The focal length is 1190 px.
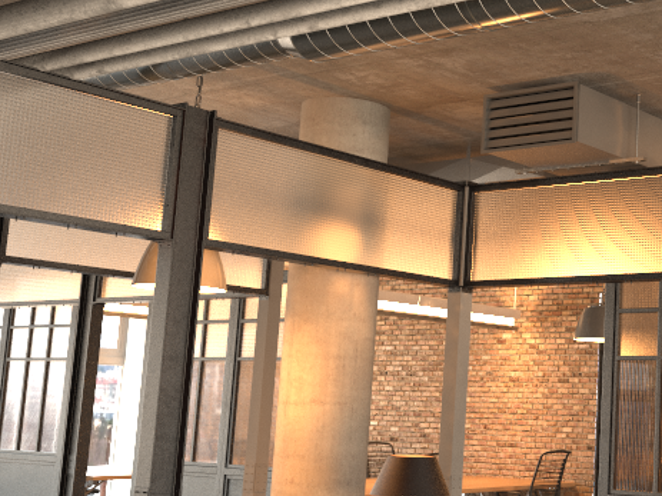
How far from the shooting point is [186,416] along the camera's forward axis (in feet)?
18.7

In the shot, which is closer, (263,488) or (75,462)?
(263,488)

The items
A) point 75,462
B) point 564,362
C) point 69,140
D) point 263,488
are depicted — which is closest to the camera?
point 69,140

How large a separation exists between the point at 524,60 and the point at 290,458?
2.45m

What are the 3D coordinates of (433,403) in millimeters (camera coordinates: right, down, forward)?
(1156, 1728, 13395)

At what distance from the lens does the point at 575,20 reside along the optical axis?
508cm

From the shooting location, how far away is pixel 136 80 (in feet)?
18.4

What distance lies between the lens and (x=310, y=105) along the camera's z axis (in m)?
6.87

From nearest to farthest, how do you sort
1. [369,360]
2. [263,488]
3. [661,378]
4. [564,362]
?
[369,360]
[661,378]
[263,488]
[564,362]

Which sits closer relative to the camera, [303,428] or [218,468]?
[303,428]

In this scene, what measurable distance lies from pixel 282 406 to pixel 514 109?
203 cm

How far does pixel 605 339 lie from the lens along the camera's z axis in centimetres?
748

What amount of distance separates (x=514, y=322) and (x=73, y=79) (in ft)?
26.0

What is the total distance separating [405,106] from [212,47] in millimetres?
2301

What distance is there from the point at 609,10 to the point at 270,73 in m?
2.10

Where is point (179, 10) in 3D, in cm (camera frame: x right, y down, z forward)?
(-48, -80, 426)

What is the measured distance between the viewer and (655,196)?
243 inches

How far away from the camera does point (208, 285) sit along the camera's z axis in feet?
20.0

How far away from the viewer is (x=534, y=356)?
40.9ft

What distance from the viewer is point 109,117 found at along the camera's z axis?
554cm

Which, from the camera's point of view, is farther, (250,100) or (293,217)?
(250,100)

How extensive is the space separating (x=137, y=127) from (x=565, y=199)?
2.33 m

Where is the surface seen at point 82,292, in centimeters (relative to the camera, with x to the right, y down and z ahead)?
(-177, 32, 971)
